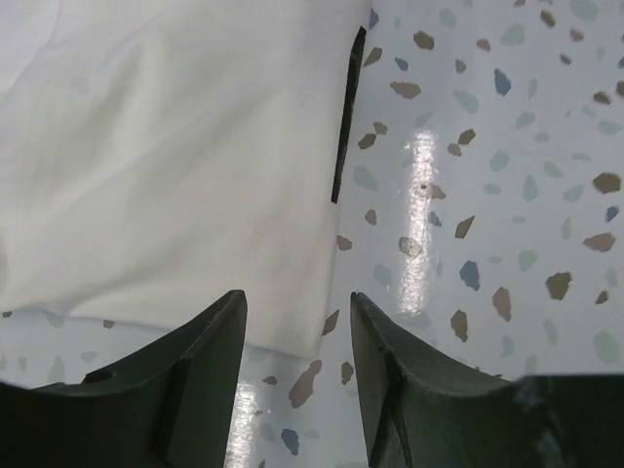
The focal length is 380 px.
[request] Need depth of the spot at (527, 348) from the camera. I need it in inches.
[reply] About 9.2 inches
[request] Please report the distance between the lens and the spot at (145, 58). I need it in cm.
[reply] About 25.2 centimeters
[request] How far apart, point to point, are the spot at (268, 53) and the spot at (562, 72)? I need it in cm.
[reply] About 20.3 centimeters
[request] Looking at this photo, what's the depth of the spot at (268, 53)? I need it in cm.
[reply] About 25.9 centimeters
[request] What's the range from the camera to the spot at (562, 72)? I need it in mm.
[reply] About 260 millimeters
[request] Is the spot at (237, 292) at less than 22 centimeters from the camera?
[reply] Yes
